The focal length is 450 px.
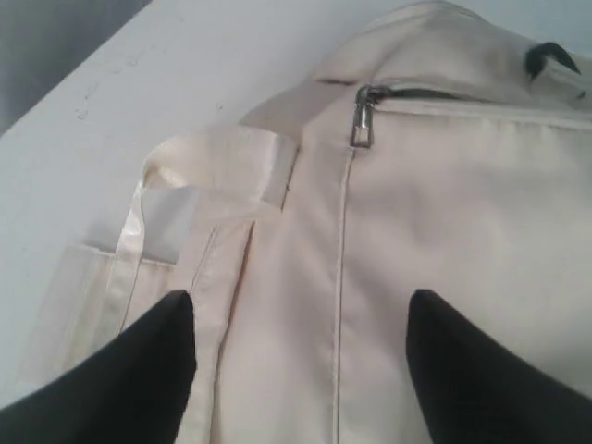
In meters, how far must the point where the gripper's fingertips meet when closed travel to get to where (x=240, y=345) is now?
0.172

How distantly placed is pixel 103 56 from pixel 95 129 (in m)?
0.087

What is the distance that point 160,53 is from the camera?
477mm

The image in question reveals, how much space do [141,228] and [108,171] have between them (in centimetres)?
6.8

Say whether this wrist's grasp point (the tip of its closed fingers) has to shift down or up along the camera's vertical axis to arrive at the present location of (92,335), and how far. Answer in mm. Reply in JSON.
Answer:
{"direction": "down", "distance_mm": 74}

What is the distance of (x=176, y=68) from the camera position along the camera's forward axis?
46.9 centimetres

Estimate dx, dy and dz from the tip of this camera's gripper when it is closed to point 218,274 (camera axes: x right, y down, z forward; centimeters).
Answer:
(-5.2, 1.7, 18.4)

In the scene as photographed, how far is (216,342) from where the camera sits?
0.279 m

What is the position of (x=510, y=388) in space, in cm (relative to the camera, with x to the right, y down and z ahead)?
(3.4, 3.0, 7.4)

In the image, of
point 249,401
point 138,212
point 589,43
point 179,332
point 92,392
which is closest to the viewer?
point 92,392

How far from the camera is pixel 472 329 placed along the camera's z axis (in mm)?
94

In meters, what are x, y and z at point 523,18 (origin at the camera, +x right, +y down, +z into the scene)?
(0.243, -0.195, 0.491)

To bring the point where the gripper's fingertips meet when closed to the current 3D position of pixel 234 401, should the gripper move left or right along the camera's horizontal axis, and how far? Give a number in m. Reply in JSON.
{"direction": "left", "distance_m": 0.037}

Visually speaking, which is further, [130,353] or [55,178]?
[55,178]

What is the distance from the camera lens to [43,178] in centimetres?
41.8

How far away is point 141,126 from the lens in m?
0.442

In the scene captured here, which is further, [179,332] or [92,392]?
[179,332]

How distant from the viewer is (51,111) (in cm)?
44.5

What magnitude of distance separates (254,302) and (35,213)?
0.239 metres

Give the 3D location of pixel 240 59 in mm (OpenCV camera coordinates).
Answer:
(-56, -148, 476)

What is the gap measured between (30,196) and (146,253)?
0.121 metres

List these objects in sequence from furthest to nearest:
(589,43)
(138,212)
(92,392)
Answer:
(589,43) > (138,212) > (92,392)

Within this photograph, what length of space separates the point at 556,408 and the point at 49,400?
0.248 ft

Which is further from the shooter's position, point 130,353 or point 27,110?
point 27,110

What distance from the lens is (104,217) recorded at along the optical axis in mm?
404

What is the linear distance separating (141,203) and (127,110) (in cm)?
10.3

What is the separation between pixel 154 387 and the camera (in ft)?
0.295
